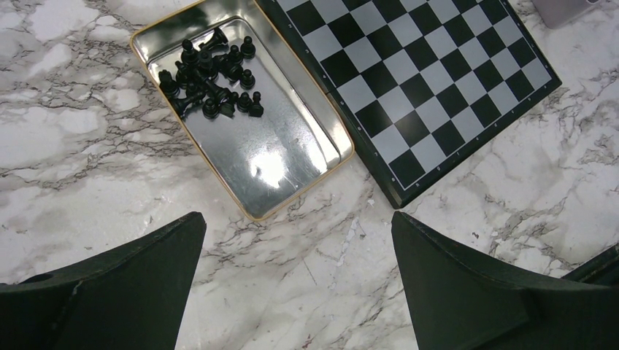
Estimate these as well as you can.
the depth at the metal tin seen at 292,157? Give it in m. 0.324m.
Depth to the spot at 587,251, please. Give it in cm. 39.1cm.
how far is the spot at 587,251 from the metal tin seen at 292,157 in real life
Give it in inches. 15.3in.
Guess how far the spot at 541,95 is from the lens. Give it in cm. 38.7cm.
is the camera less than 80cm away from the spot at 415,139 Yep.
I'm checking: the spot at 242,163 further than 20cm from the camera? Yep.
